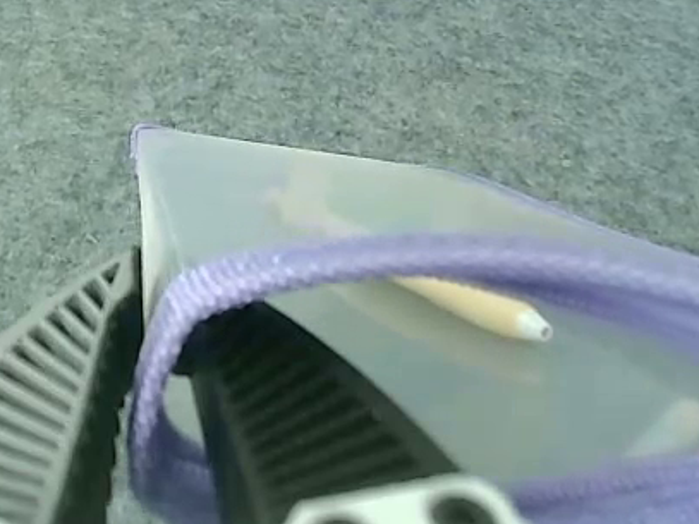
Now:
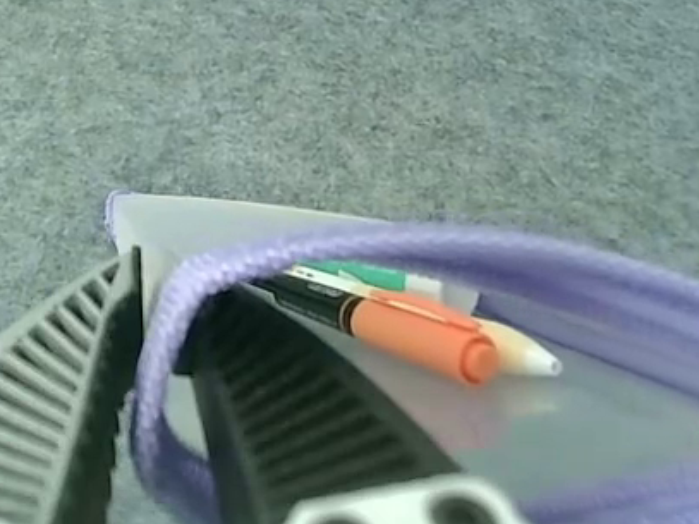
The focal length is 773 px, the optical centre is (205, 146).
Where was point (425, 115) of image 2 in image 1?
[391, 118]
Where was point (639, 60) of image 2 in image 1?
[607, 54]
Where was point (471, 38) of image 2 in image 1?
[434, 37]
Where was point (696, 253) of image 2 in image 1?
[680, 250]
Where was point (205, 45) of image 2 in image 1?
[156, 52]
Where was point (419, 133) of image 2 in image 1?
[386, 136]
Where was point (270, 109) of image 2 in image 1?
[228, 116]
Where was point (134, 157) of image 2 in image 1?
[83, 172]
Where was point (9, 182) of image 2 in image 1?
out of view
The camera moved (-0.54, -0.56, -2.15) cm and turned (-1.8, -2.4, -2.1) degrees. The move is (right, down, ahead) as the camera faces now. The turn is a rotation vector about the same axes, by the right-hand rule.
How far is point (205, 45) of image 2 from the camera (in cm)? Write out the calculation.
Same point in image 1: (156, 52)
Lens distortion: small
Corrected for the turn = (156, 52) rotated by (1.8, 2.4, 2.1) degrees = (192, 26)
Parallax in y = 26 - 45 = -19 px
Pixels from centre = 26 - 146 = -120 px
Depth = (focal length × move down - pixels from centre × move ahead) / parallax = (773 × (-0.56) - (-120) × (-2.15)) / (-19) = (-432.88 - 258) / (-19) = -690.88 / (-19) = 36.4 cm
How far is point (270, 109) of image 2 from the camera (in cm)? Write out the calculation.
Same point in image 1: (228, 116)
Lens distortion: small
Corrected for the turn = (228, 116) rotated by (1.8, 2.4, 2.1) degrees = (262, 93)
Parallax in y = 93 - 109 = -16 px
Pixels from centre = 93 - 146 = -53 px
Depth = (focal length × move down - pixels from centre × move ahead) / parallax = (773 × (-0.56) - (-53) × (-2.15)) / (-16) = (-432.88 - 113.95) / (-16) = -546.83 / (-16) = 34.2 cm
